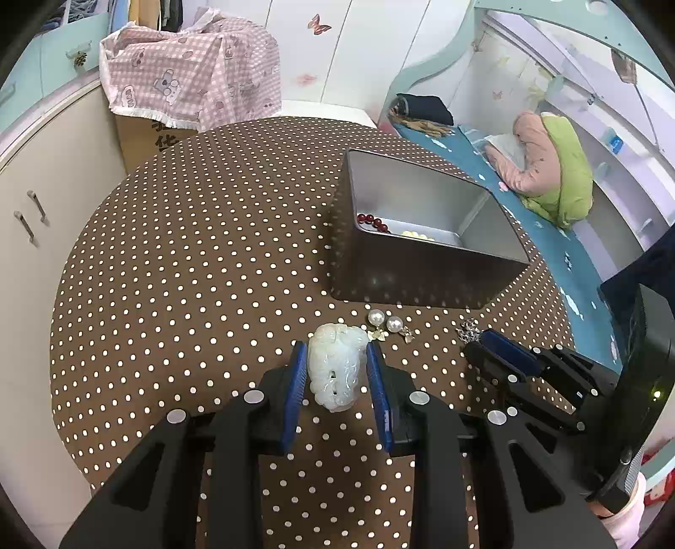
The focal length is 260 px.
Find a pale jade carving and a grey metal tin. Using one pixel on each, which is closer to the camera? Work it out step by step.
Pale jade carving: at (335, 367), depth ≈ 11.9 cm
Grey metal tin: at (422, 253), depth ≈ 14.6 cm
Comparison: 11.9 < 14.6
Answer: pale jade carving
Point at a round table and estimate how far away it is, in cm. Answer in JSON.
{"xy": [190, 253], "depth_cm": 18.0}
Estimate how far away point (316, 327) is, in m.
0.171
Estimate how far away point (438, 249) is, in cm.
14.3
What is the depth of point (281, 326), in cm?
16.6
